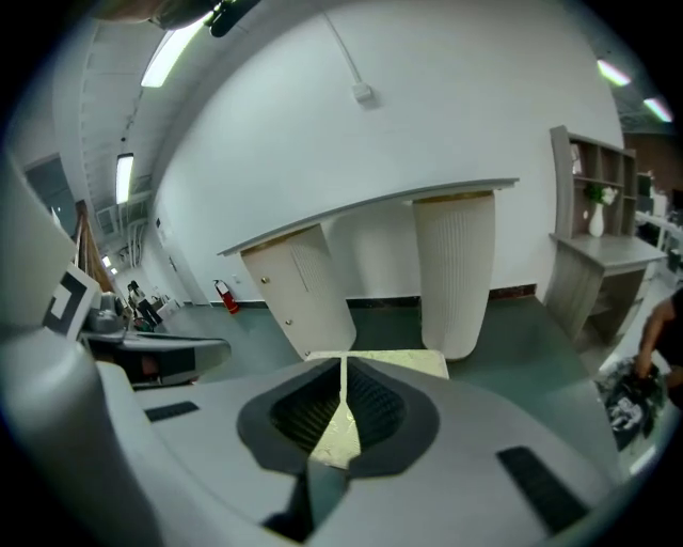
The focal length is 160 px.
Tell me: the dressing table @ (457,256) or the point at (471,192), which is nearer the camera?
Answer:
Should be the point at (471,192).
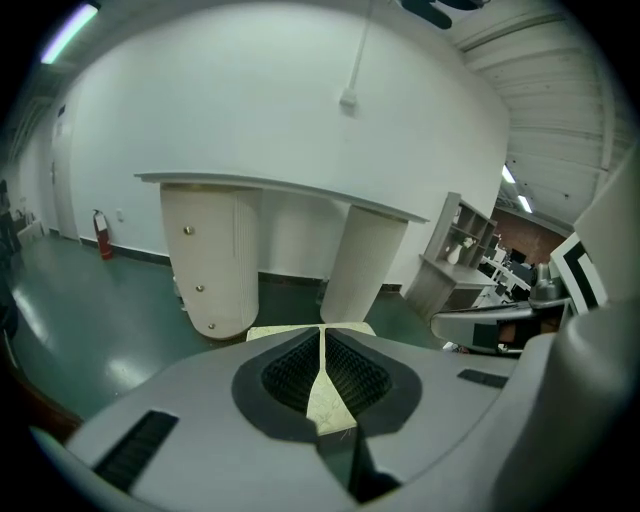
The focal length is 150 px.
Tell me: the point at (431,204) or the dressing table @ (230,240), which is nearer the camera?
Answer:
Should be the dressing table @ (230,240).
